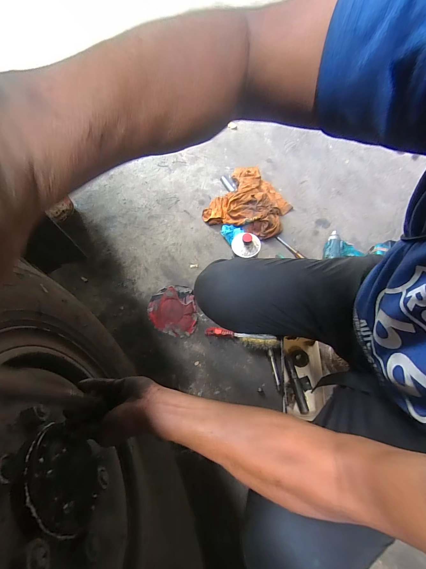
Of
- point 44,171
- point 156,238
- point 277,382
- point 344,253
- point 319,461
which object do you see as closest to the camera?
point 44,171

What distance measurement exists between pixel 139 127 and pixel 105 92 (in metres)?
0.025

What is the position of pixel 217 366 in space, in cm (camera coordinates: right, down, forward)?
(1.5, 26.0, 75.8)

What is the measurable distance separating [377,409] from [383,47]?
43.2 cm

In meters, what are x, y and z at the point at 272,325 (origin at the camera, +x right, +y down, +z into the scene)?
(0.107, 0.074, 0.434)

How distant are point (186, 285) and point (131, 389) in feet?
1.770

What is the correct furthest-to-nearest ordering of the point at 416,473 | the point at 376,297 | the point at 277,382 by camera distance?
1. the point at 277,382
2. the point at 376,297
3. the point at 416,473

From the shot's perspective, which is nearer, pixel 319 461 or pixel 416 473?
pixel 416 473

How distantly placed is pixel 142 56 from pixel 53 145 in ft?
0.296

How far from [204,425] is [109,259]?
0.775 m

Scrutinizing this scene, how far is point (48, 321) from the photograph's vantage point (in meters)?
0.408

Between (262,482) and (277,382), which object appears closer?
(262,482)

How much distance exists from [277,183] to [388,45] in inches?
37.41

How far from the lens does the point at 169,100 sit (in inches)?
6.80

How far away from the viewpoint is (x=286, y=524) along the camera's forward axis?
26.2 centimetres

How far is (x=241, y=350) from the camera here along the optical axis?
0.771 meters

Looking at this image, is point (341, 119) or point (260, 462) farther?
point (260, 462)

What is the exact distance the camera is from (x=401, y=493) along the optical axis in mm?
194

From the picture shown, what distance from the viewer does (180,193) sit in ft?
3.390

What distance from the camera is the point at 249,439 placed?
0.282 metres

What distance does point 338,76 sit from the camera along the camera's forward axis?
0.178 m

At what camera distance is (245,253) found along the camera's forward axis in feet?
2.322

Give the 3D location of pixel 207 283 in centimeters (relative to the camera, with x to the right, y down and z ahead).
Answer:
(-0.9, -0.1, 41.4)
